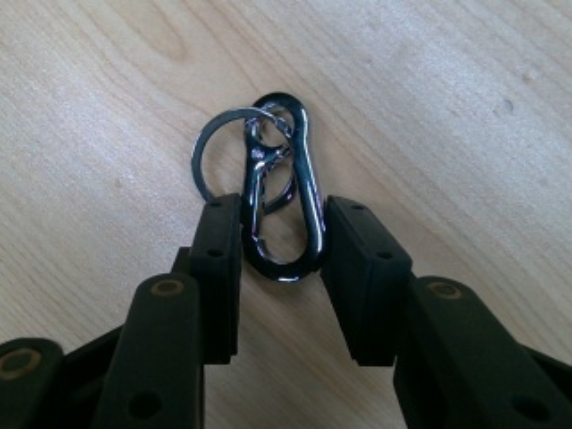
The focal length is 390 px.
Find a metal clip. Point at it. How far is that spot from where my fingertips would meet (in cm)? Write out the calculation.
Where the fingertips would meet: pixel (281, 244), depth ≈ 11.2 cm
Metal clip: pixel (267, 156), depth ≈ 9.1 cm
Forward = object depth - fingertip depth = 9.1 - 11.2 = -2.1 cm
Right of the fingertips ≈ -0.5 cm
Down from the fingertips ≈ -2.2 cm
Straight-line distance = √(forward² + right² + down²) = √((-2.1)² + (-0.5)² + (-2.2)²) = 3.1 cm
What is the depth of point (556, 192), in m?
0.102
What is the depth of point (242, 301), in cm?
11.3
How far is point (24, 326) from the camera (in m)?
0.121
